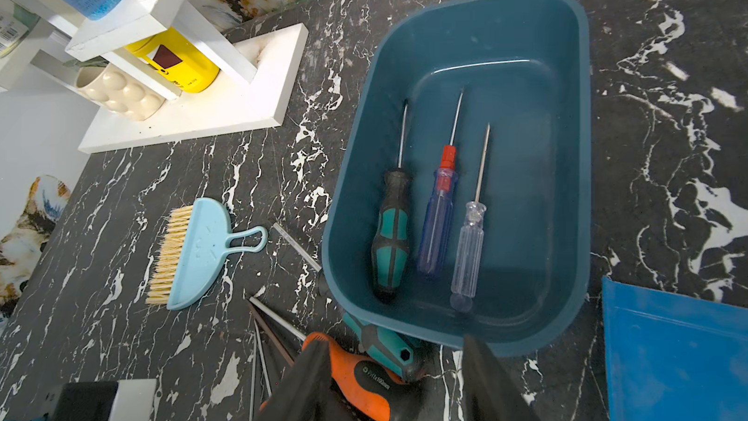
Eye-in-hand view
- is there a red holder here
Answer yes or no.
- No.
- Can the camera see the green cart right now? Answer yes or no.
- No.
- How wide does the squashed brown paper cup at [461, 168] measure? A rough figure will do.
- Squashed brown paper cup not found.
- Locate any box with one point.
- [534, 51]
